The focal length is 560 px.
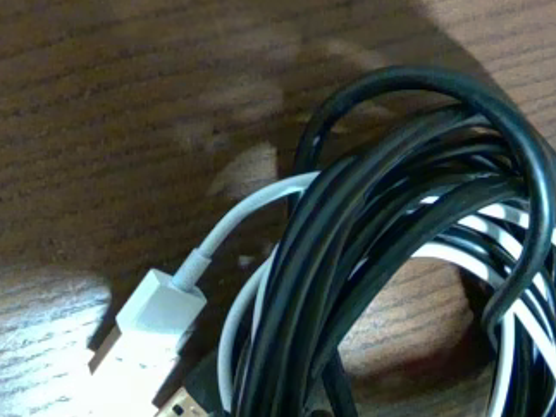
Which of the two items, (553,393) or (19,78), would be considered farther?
(553,393)

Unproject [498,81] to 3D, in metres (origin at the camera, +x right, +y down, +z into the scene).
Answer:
(0.053, -0.030, 0.136)

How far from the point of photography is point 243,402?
0.273 feet

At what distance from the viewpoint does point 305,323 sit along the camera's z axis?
0.292 feet

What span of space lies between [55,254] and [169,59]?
4.5 centimetres

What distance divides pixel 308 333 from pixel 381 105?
0.06 m

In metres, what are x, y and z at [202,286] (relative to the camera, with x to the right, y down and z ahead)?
(-0.017, 0.018, 0.124)

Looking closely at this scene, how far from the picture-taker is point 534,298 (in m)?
0.13

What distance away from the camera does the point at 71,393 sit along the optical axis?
0.395 ft

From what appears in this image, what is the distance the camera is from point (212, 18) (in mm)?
112

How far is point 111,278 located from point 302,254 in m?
0.05

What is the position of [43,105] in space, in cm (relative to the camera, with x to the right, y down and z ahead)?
(-4.4, -1.9, 10.6)

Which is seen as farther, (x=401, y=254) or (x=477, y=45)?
(x=477, y=45)

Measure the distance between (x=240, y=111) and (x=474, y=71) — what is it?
5.7 cm

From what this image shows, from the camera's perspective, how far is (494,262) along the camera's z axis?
12.9 cm

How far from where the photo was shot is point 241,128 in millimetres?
119

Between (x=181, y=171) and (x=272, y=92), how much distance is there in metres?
0.03

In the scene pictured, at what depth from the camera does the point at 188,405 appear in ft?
0.42

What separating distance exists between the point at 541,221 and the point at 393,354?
5.3cm

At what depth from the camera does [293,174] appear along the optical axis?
0.394ft

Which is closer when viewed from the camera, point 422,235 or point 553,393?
point 422,235
